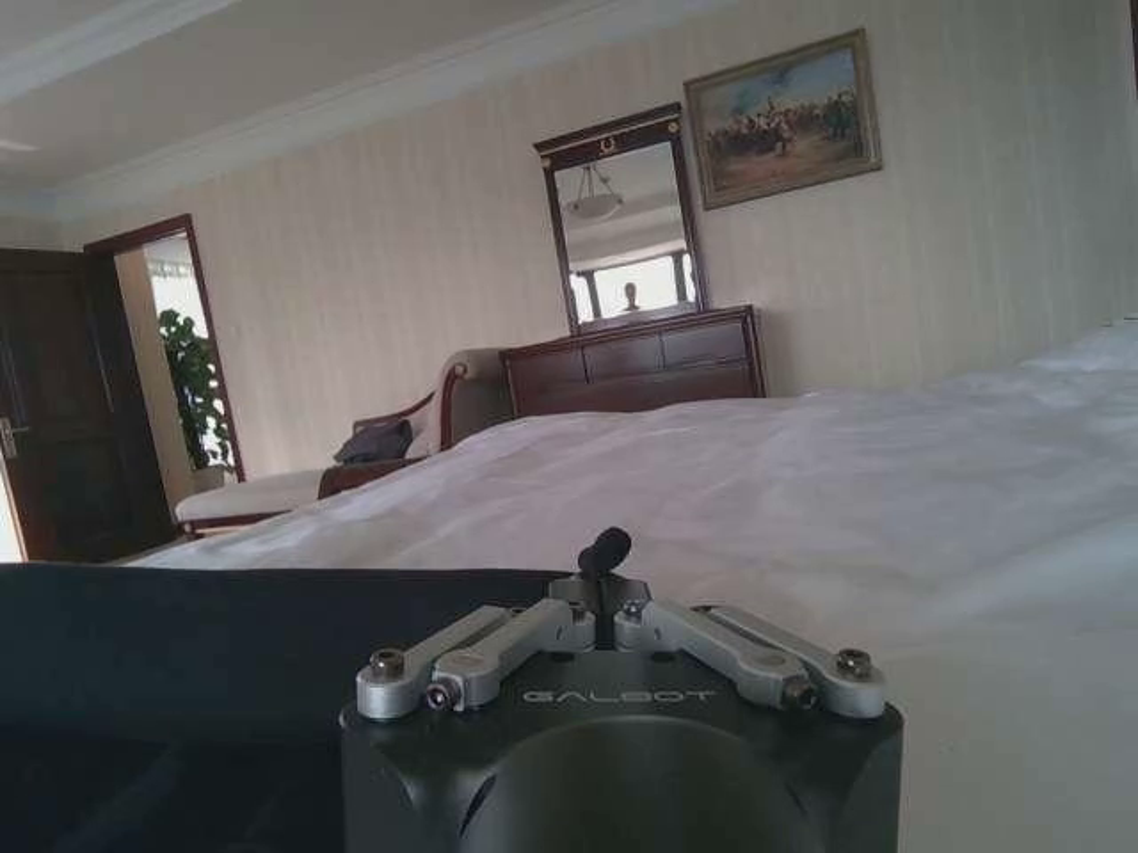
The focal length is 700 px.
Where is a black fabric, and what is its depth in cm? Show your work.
Pixel: (381, 443)
Edge pixels: (339, 452), (412, 436)
Apparent size = √((412 − 339)² + (452 − 436)²) = 75 px
Real size ≈ 38.4 cm
Depth = focal length × real size / apparent size = 700 × 38.4 / 75 = 358.4 cm
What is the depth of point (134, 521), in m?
4.66
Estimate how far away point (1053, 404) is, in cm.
74.6
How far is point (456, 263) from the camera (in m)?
3.84
